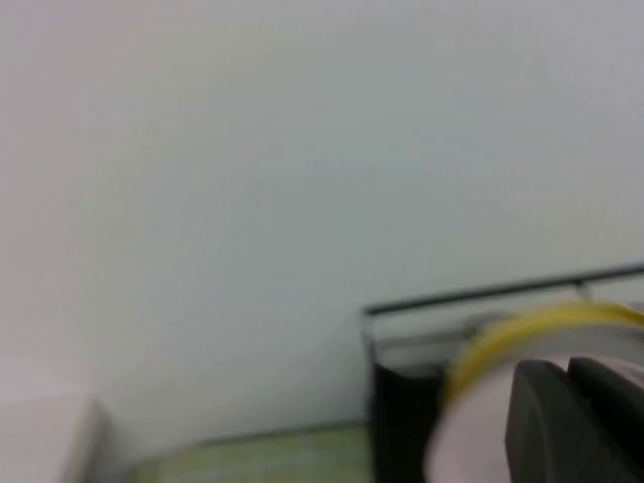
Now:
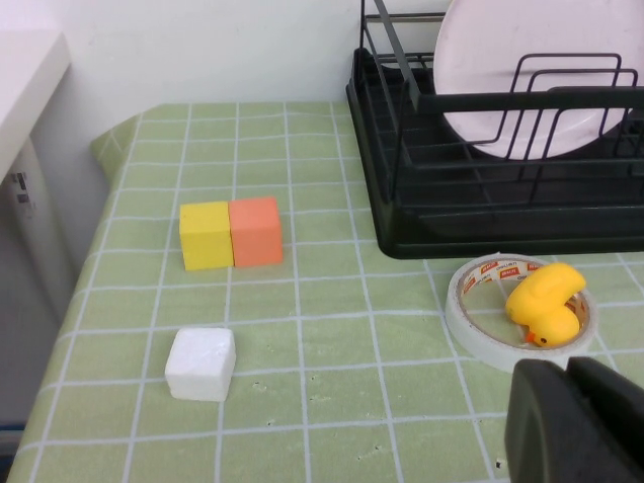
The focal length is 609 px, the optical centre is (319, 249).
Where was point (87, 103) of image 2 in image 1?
[123, 438]
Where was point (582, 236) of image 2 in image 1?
out of view
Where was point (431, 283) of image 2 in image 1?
out of view
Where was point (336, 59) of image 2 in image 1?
[352, 380]
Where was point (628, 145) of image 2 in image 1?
out of view
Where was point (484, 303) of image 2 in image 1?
out of view
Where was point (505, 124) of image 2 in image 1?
out of view
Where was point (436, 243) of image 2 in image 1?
out of view
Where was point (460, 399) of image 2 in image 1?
out of view
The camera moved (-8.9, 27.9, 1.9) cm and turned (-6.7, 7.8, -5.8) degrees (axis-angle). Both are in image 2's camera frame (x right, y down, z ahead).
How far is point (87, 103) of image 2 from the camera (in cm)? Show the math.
In image 1: (123, 438)
Lens distortion: small
Corrected for the turn = (123, 438) rotated by (6.7, -7.8, 5.8) degrees = (18, 345)
Shift in y = 345 - 103 = 242 px
Pixels from centre = 345 - 249 = 96 px
Depth = (focal length * move down - pixels from centre * move ahead) / shift = (609 * 27.9 - 96 * 1.9) / 242 = (16991.1 - 182.4) / 242 = 16808.7 / 242 = 69.5 cm
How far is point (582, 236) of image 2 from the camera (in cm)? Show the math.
In image 1: out of view, so can't triangulate
Estimated depth ≈ 46.0 cm
